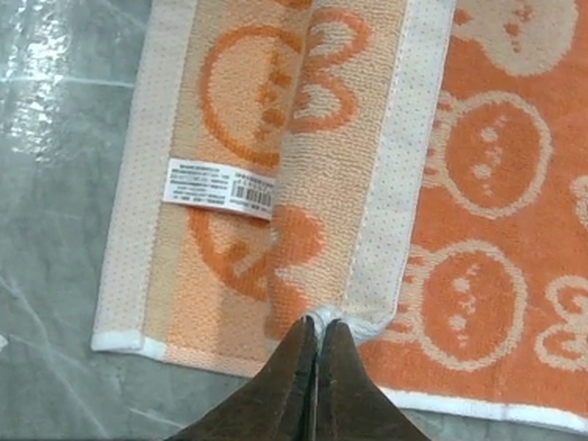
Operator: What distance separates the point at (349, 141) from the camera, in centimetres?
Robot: 17.5 centimetres.
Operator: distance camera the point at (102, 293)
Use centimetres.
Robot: 21.0 centimetres.
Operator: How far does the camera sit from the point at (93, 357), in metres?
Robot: 0.208 metres.
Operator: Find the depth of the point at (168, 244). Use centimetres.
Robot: 21.6 centimetres.
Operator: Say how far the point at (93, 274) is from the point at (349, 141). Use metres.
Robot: 0.099 metres.
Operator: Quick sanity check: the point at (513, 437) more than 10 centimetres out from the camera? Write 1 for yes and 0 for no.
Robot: 1
